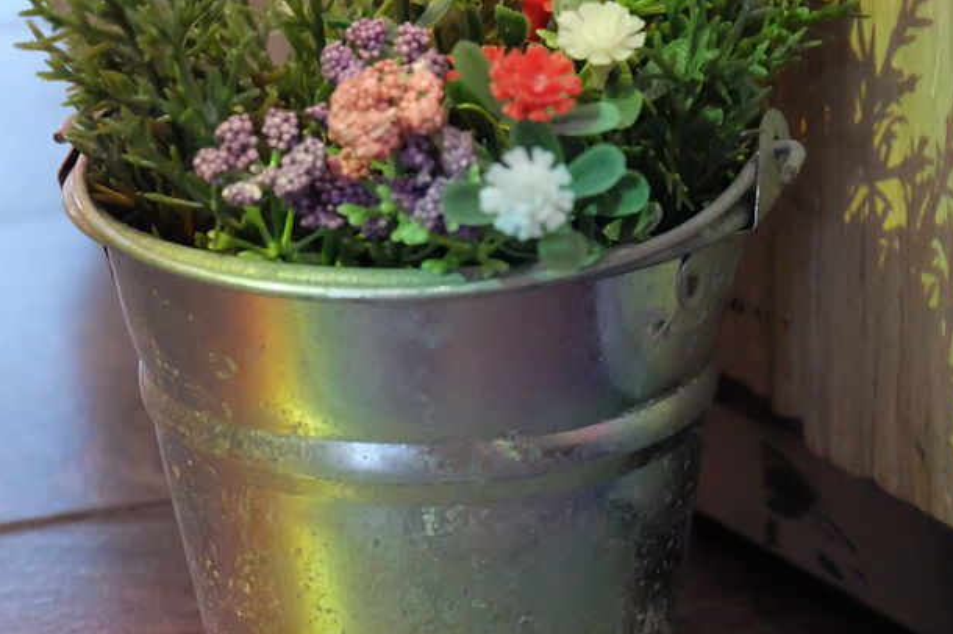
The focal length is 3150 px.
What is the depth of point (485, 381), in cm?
54.0
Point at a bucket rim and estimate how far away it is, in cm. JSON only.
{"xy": [464, 283], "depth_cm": 52.8}
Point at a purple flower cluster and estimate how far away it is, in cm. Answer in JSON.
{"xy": [283, 170], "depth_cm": 52.7}
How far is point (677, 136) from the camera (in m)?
0.559
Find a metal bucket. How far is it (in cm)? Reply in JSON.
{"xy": [436, 497], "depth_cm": 54.5}
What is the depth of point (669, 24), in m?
0.563
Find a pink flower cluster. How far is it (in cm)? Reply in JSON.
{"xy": [383, 113], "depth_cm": 52.0}
